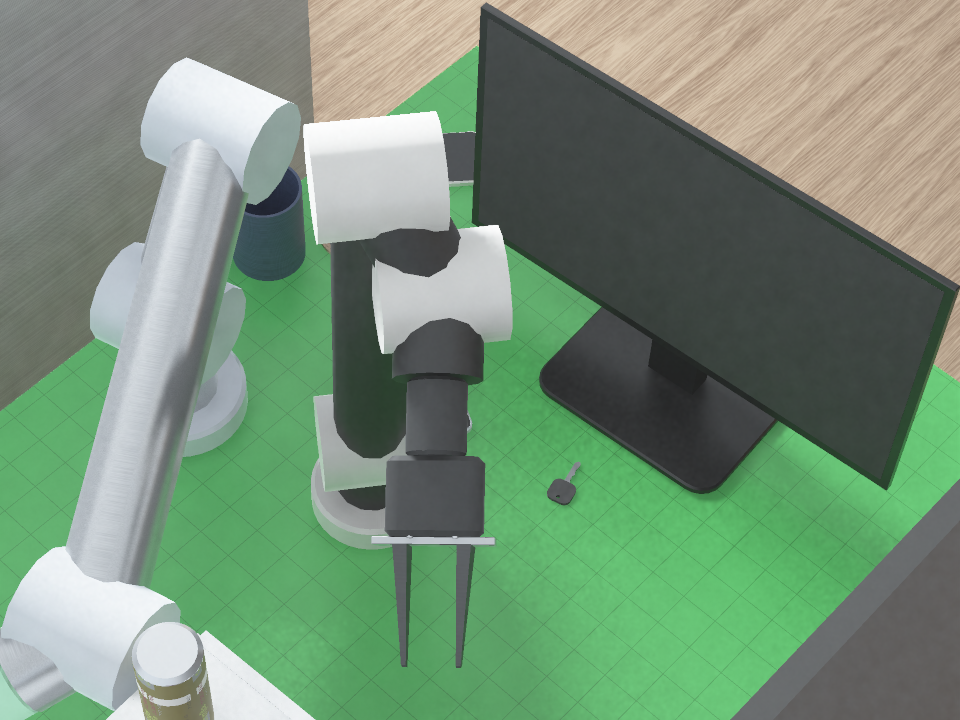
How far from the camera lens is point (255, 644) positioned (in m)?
1.988

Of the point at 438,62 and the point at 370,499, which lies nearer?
the point at 370,499

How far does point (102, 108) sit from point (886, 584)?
1.335m

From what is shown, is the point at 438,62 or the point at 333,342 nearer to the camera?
the point at 333,342

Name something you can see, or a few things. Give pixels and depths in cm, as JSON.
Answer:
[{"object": "monitor", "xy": [695, 276], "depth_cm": 199.7}]

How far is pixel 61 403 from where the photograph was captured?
2.137m

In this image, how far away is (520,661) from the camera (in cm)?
198.6

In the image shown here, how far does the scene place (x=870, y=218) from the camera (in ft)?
11.012

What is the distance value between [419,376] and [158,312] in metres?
0.334

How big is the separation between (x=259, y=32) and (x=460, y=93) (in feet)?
1.173

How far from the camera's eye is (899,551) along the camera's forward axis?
144.7 cm

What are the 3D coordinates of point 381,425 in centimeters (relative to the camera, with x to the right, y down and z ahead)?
(-8.7, 5.8, 189.2)

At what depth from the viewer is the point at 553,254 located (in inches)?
83.94

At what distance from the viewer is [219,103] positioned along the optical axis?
1.909 m

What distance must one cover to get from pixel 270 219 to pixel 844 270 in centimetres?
61.1

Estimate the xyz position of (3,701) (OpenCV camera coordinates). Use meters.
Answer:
(-0.387, 0.277, 1.738)

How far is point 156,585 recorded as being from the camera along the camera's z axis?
202.1 cm

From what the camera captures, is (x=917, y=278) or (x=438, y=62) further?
(x=438, y=62)
